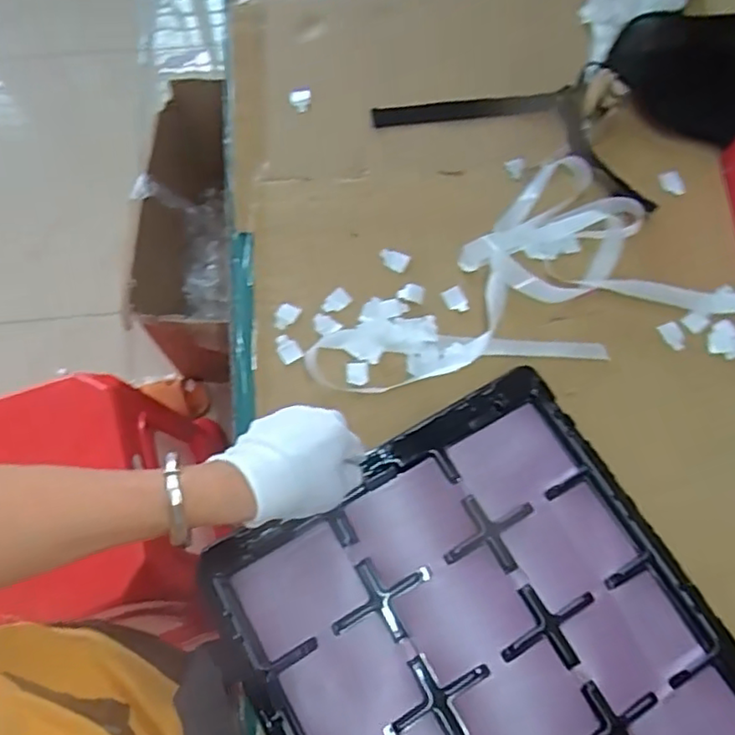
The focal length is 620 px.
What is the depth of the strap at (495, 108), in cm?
62.9
